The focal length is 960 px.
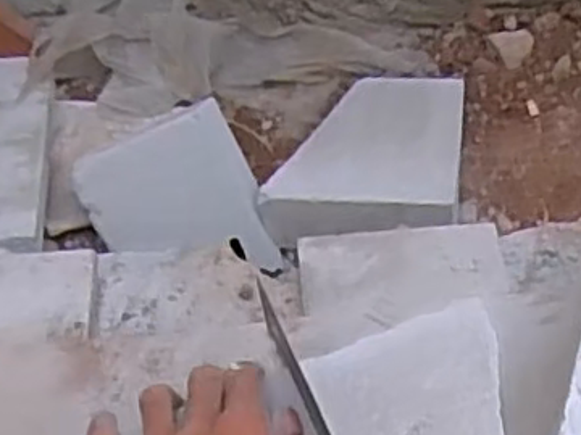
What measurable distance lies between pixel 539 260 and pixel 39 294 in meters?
0.364

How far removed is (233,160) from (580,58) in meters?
0.431

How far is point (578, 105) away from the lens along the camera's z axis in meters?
1.061

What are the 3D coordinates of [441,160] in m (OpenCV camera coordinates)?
(0.150, -0.057, 0.947)

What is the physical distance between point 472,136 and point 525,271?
0.375 metres

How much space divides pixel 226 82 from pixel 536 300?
55.8 centimetres

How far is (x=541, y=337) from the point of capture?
650 mm

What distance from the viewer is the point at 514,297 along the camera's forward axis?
0.678m

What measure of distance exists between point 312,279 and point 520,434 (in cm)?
18.9

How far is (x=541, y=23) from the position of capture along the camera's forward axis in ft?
3.655

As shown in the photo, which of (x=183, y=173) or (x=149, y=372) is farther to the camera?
(x=183, y=173)

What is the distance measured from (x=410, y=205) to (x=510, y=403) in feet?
1.045

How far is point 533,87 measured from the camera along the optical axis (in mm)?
1081

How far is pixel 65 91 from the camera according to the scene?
112.9 cm

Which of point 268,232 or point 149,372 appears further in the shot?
point 268,232

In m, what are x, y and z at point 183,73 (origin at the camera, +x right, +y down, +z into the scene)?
(-0.116, -0.159, 1.085)

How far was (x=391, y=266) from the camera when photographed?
0.695 m

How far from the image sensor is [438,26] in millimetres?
1132

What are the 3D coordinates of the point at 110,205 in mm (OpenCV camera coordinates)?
(-171, -11, 949)

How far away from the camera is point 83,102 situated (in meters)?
1.099
